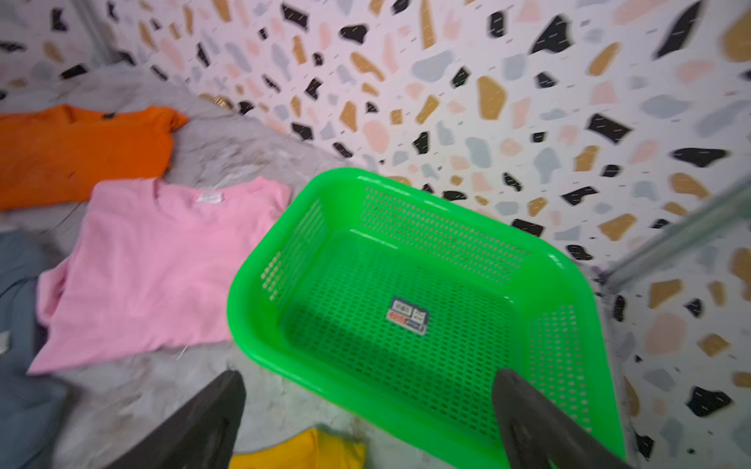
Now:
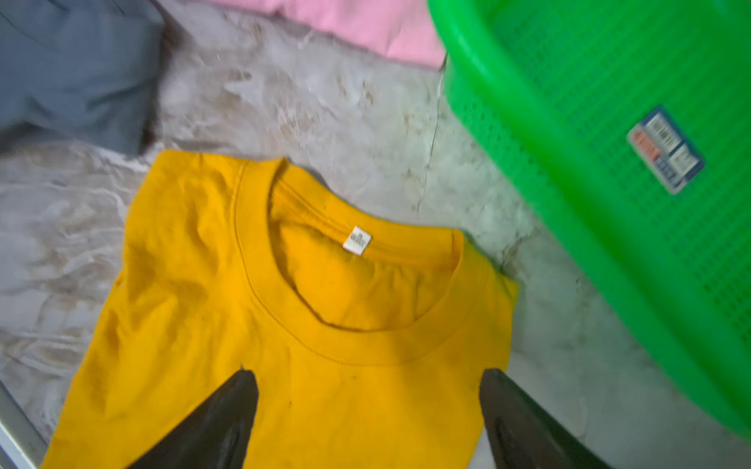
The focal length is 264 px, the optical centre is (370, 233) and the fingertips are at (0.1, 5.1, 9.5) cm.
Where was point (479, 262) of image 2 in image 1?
[332, 444]
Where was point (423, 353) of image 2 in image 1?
out of view
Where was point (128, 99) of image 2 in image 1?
out of view
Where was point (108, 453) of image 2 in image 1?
out of view
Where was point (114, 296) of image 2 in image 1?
out of view
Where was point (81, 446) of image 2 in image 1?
out of view
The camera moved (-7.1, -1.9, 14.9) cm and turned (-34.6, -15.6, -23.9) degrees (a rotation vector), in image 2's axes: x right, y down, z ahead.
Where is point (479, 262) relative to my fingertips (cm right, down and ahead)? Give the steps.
Same point in image 1: (332, 444)
Lens distortion: small
Corrected for the turn = (332, 444) rotated by (34.6, 15.6, 23.9) degrees = (370, 241)
Parallax in x = 370 - 479 = -109 px
Pixels from centre = 370 - 370 = 0 px
Depth = (focal length * move right - pixels from centre * move ahead) / parallax = (264 * (-7.1) - 0 * 14.9) / (-109) = (-1874.4 - 0) / (-109) = -1874.4 / (-109) = 17.2 cm
Right of the camera = (x - centre x) * depth / focal length = (479 - 370) * 17.2 / 264 = 7.1 cm
Down from the camera = (y - centre y) * depth / focal length = (262 - 233) * 17.2 / 264 = 1.9 cm
Offset = (right, down, depth) - fingertips = (7.1, 1.9, 17.2) - (0.1, 5.1, 9.5) = (7.0, -3.2, 7.7) cm
Between the fingers? no
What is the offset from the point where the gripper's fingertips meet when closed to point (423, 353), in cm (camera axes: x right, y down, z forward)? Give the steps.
Same point in image 1: out of view, so can't triangulate
Depth ~ 17.7 cm
Right of the camera ~ 3.5 cm
Down from the camera ~ 7.5 cm
Offset = (right, down, depth) - fingertips = (3.5, 7.5, 17.7) - (0.1, 5.1, 9.5) = (3.4, 2.4, 8.2) cm
Between the fingers? no
